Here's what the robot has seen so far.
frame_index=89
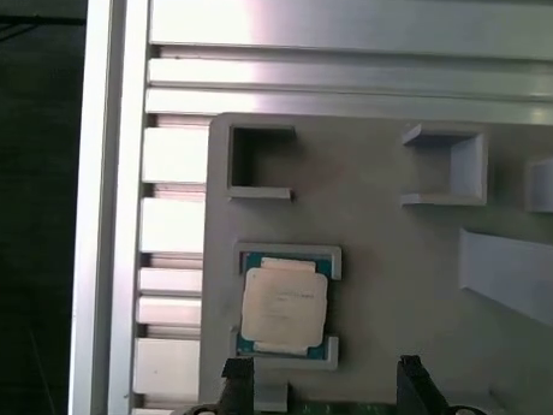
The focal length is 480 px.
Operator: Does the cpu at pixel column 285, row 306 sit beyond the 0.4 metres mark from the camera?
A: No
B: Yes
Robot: A
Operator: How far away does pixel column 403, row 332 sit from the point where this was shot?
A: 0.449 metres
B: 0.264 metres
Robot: B
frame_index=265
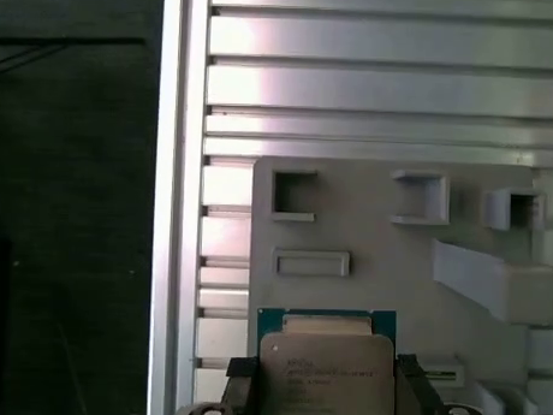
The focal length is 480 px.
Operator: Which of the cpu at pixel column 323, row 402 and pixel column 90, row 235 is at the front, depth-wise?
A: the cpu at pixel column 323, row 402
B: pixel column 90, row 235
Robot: A
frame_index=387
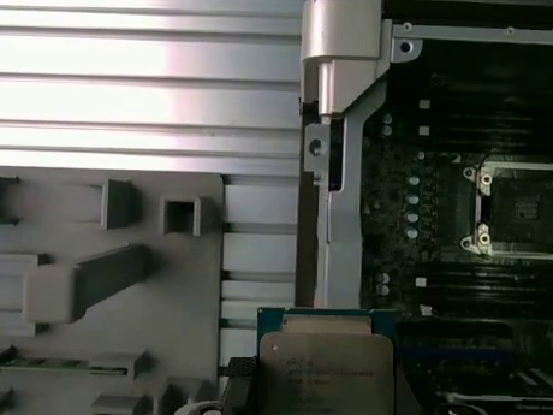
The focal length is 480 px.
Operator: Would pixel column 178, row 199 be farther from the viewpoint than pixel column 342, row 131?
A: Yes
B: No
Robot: A
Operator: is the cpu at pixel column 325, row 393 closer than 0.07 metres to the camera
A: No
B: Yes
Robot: A
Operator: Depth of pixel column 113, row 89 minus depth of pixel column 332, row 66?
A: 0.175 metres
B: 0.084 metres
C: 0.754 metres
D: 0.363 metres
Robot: A
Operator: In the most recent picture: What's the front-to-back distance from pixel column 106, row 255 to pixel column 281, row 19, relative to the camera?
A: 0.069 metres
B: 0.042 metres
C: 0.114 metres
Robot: A
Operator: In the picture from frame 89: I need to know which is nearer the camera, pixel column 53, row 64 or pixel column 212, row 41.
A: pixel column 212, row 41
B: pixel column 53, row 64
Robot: A
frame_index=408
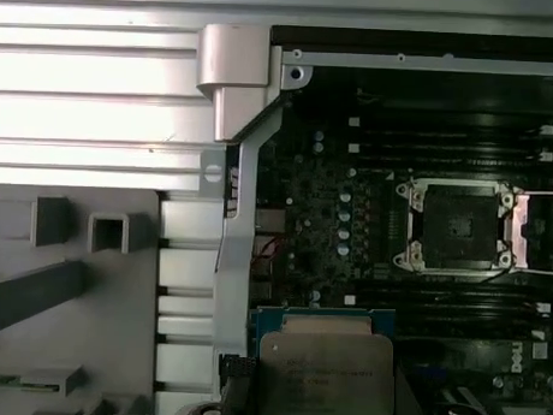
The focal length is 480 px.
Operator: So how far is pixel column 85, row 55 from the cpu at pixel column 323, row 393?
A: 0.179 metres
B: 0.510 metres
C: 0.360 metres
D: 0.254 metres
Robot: C
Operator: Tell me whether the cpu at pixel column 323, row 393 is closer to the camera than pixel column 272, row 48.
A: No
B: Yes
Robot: B
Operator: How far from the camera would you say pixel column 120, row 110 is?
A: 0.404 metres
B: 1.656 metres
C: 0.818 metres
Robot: A
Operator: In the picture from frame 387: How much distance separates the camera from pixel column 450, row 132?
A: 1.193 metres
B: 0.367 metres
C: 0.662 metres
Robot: B
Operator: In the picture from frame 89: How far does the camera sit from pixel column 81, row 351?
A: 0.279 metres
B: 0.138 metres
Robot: A
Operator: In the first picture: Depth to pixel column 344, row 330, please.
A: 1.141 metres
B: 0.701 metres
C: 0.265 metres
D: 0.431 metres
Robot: C
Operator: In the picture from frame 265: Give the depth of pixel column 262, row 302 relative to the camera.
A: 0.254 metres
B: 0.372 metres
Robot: B
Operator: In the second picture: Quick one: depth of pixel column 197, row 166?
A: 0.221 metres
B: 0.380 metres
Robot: B
